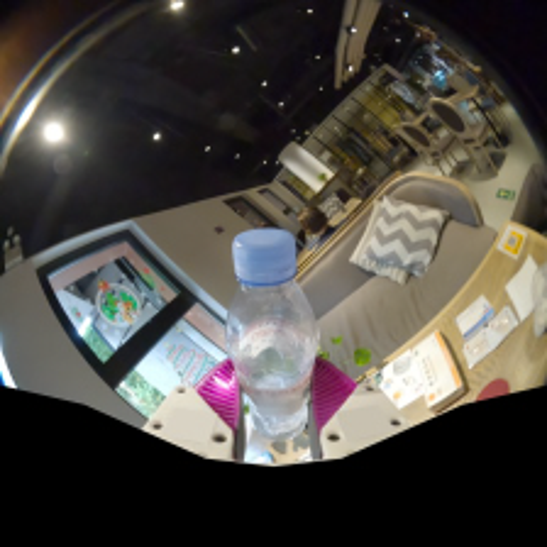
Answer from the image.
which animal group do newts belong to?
Amphibians
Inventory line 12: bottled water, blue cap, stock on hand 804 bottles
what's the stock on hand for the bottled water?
804 bottles
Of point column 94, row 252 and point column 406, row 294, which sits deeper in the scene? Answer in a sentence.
Between point column 94, row 252 and point column 406, row 294, the greater distance from the camera belongs to point column 94, row 252.
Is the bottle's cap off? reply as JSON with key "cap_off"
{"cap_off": false}
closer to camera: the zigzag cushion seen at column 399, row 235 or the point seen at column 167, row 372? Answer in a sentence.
When the zigzag cushion seen at column 399, row 235 and the point seen at column 167, row 372 are compared by distance to the camera, the closer is the zigzag cushion.
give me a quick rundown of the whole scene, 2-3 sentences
A gripper with magenta pads is holding a clear plastic bottle with a blue cap in an indoor seating area that looks like a cafe. Behind it are a grey sofa with a patterned cushion, a wooden table with papers on it, and chairs further back. The ceiling is dark with small spotlights, and there are framed pictures or screens on the left.
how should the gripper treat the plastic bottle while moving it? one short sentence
Grip it lightly and keep it upright, since thin plastic can crush easily.
